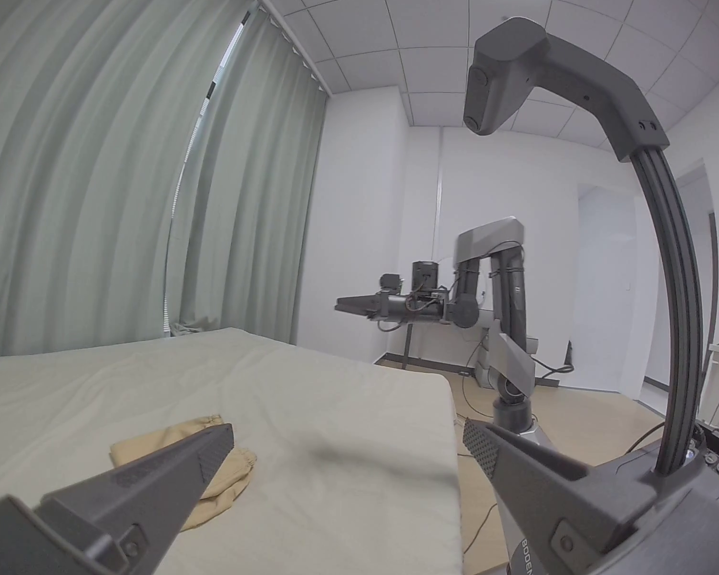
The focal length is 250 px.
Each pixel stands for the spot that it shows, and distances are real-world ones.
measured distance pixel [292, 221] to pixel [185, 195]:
1.08 m
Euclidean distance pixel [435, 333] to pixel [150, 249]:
2.66 m
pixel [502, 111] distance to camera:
0.19 m
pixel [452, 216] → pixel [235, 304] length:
2.43 m
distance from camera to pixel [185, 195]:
1.15 m
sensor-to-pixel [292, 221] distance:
2.17 m
